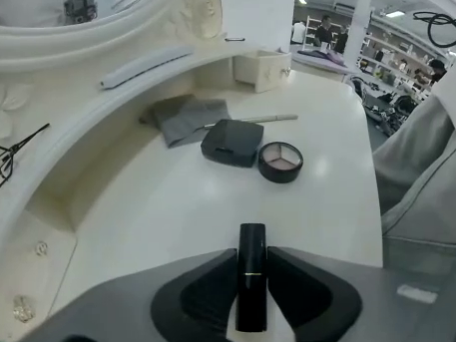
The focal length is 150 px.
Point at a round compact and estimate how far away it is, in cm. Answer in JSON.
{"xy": [279, 159], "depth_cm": 16.2}
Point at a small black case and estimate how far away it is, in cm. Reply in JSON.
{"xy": [230, 143], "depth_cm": 17.2}
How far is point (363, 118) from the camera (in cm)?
27.2
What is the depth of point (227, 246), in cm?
12.1
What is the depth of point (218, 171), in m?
0.17
